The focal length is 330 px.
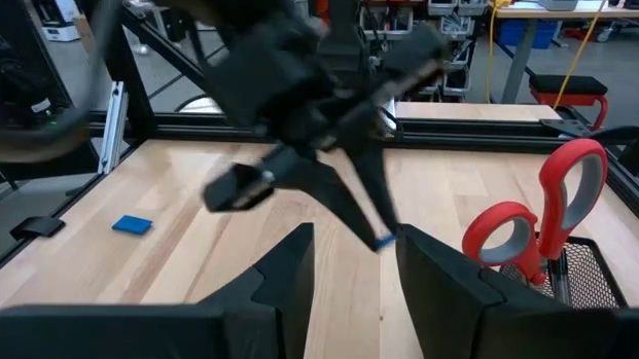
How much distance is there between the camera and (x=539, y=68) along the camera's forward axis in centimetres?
312.2

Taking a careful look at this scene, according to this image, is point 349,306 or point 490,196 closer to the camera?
point 349,306

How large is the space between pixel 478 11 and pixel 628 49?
9.822ft

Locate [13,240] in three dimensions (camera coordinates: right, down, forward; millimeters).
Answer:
(-372, 74, 403)

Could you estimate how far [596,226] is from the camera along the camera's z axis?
378mm

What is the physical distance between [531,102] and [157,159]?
8.008 ft

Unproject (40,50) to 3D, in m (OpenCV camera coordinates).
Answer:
(-1.324, -0.611, 1.571)

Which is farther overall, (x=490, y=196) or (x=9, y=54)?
(x=9, y=54)

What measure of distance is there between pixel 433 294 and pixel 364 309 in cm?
25.1

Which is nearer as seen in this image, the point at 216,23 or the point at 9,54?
the point at 216,23

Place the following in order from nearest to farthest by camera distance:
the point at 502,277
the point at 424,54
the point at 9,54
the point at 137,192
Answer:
the point at 502,277 < the point at 424,54 < the point at 137,192 < the point at 9,54

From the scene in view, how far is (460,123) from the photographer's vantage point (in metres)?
0.548

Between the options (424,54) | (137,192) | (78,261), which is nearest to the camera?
(424,54)

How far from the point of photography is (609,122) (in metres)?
2.223

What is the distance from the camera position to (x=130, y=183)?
0.492 meters

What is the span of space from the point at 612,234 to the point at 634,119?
8.697 feet

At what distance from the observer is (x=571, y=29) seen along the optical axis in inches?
141.77

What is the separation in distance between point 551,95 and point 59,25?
16.261ft

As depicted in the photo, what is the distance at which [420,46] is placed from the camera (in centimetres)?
18.1

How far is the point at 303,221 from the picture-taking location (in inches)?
16.14

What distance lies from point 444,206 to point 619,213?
0.205 metres

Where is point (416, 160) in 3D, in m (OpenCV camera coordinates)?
(0.147, -0.028, 0.505)

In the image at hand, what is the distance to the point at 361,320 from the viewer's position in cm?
30.1
